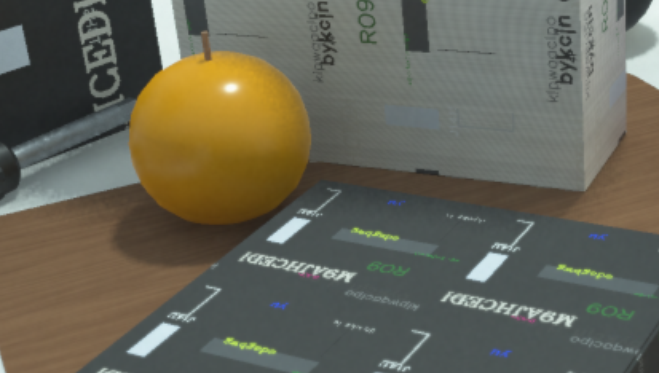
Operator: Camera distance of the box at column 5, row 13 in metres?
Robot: 0.555 metres from the camera.
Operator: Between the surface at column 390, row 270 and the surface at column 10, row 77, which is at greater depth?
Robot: The surface at column 10, row 77, by depth.
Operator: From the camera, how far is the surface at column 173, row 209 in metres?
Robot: 0.495 metres or so.
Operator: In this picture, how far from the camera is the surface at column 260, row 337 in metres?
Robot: 0.406 metres or so.
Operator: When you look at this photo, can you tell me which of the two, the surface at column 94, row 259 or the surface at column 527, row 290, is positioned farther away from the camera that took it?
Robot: The surface at column 94, row 259 is deeper.
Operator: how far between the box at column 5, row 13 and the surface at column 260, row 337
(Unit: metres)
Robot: roughly 0.215 metres
